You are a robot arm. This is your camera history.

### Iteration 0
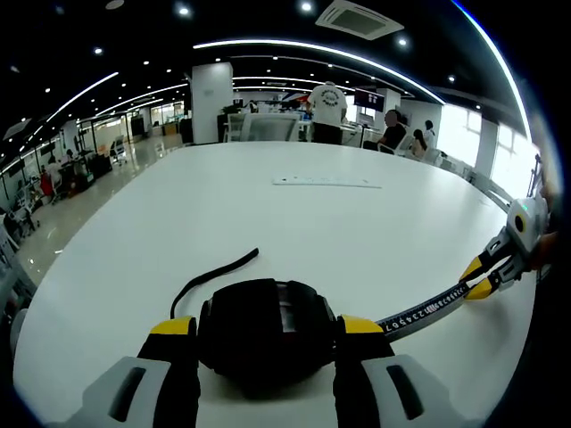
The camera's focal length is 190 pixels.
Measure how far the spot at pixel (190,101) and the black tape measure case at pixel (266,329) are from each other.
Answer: 6.43 meters.

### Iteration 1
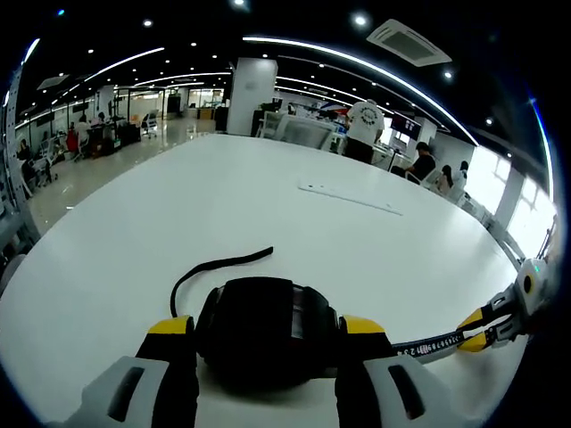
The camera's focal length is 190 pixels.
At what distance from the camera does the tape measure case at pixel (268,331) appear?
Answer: 0.07 meters.
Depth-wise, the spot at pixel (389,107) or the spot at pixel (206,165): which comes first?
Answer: The spot at pixel (206,165).
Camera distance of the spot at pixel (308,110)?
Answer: 5.08 meters.
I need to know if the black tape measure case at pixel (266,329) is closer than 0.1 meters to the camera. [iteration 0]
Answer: Yes.
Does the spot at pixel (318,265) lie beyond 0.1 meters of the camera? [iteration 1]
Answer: Yes.
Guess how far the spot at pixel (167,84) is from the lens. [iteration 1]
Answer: 4.31 meters.
